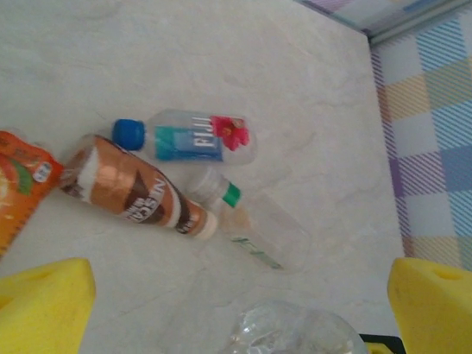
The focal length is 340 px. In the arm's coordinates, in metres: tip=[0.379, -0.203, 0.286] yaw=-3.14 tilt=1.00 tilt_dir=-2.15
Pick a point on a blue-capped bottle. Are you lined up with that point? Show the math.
Blue-capped bottle: pixel (175, 135)
Where the gripper would land if lowered straight down: (36, 265)
Gap right in the picture ≈ 0.093 m
Gap up in the picture ≈ 0.122 m
Picture right, in the arm's axes = (cos(yaw), sin(yaw)) = (cos(-3.14), sin(-3.14)) = (-1.000, -0.002)
Picture up, in the arm's axes = (-sin(yaw), cos(yaw)) = (0.002, -1.000)
Move = gap right × picture right + gap up × picture up = 0.093 × (-1.000, -0.002) + 0.122 × (0.002, -1.000) = (-0.093, -0.122) m
Goal = tip + move = (0.379, -0.203) + (-0.093, -0.122) = (0.286, -0.325) m
Distance to move = √((-0.093)² + (-0.122)²) = 0.153 m
Lined up (within 0.02 m)? 0.153 ≥ 0.02, so no
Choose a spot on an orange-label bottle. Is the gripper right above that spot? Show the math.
Orange-label bottle: pixel (12, 173)
Where the gripper would land if lowered straight down: (36, 265)
Gap right in the picture ≈ -0.037 m
Gap up in the picture ≈ 0.062 m
Picture right, in the arm's axes = (cos(yaw), sin(yaw)) = (cos(-3.14), sin(-3.14)) = (-1.000, -0.002)
Picture up, in the arm's axes = (-sin(yaw), cos(yaw)) = (0.002, -1.000)
Move = gap right × picture right + gap up × picture up = -0.037 × (-1.000, -0.002) + 0.062 × (0.002, -1.000) = (0.037, -0.062) m
Goal = tip + move = (0.379, -0.203) + (0.037, -0.062) = (0.416, -0.265) m
Distance to move = √(0.037² + (-0.062)²) = 0.072 m
Lined up (within 0.02 m)? 0.072 ≥ 0.02, so no
